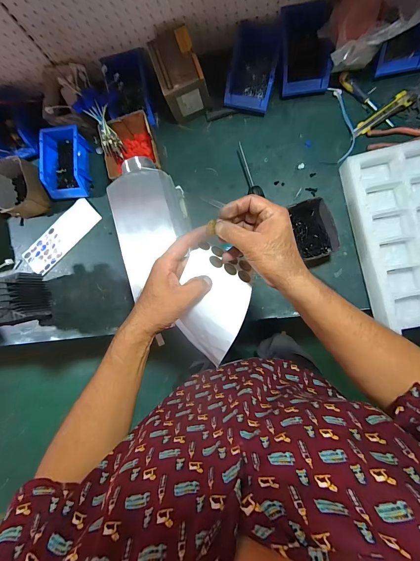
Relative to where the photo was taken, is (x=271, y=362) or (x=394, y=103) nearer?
(x=271, y=362)

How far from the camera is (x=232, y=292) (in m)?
0.407

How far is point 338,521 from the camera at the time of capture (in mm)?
176

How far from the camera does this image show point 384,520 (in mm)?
182

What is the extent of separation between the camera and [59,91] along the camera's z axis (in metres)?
0.814

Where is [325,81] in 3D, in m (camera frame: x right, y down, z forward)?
(0.294, -0.505, 0.712)

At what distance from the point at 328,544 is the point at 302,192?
0.722 metres

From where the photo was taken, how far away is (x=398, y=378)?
0.333 metres

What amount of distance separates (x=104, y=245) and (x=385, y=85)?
87.0 centimetres

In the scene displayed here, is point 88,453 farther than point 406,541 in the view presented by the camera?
Yes

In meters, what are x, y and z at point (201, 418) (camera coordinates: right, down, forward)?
(-0.010, 0.164, 0.333)

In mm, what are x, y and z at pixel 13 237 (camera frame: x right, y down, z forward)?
(-626, -136, 890)

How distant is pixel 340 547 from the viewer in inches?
6.48

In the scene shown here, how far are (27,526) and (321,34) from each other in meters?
0.969

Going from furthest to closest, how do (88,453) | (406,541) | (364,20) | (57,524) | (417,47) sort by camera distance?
(417,47), (364,20), (88,453), (57,524), (406,541)

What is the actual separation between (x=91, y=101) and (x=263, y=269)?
67.0 centimetres

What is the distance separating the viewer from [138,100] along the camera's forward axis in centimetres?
83.0

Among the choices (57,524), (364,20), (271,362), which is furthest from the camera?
(364,20)

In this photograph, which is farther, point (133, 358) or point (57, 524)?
point (133, 358)

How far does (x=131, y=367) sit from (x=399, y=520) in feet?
0.997

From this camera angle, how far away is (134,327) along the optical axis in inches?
14.42

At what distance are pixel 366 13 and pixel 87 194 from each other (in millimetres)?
797

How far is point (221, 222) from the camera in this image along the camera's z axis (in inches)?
14.98
